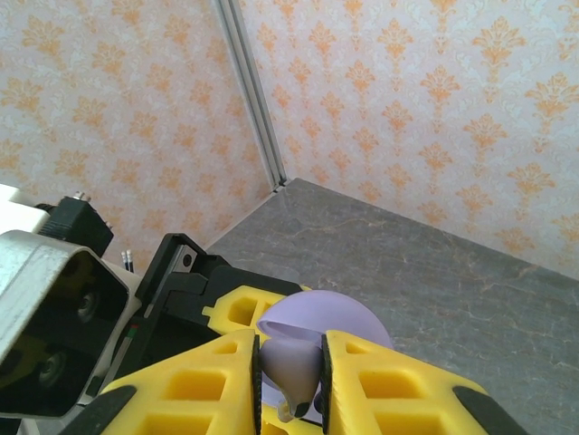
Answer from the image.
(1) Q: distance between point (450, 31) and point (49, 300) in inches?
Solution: 21.1
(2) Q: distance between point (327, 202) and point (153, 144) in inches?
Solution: 15.5
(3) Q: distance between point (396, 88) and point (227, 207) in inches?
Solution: 19.6
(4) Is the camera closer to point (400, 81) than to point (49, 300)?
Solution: No.
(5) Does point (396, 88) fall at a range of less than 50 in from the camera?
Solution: Yes.
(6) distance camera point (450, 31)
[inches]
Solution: 18.4
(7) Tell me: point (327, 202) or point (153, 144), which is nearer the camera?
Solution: point (153, 144)
